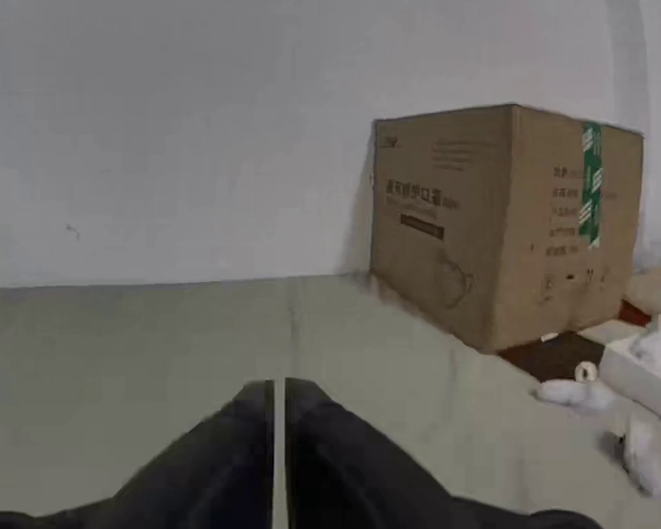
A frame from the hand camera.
Query: Taking 280 centimetres as the threshold, is the spot at pixel (279,227) beyond it from the camera?
Result: Nope.
Query: Taking 30 centimetres as the threshold, is the spot at pixel (606,165) beyond it from the camera?
Result: Yep.
Query: Taking 230 centimetres as the threshold, is the spot at pixel (284,164) beyond it from the camera?
Result: Nope.
Query: Taking 70 centimetres as the threshold, is the spot at pixel (39,211) beyond it from the camera?
Result: Yep.
